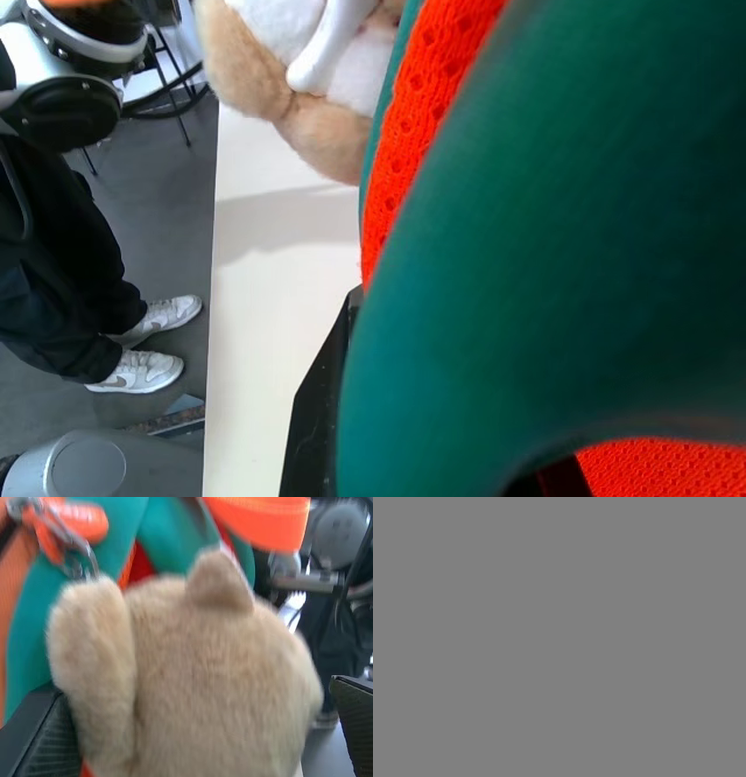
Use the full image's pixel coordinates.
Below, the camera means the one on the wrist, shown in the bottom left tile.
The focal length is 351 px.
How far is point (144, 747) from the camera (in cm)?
8.2
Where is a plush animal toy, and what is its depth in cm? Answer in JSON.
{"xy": [191, 715], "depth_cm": 8.1}
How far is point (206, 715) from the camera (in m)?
0.081
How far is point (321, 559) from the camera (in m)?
0.264
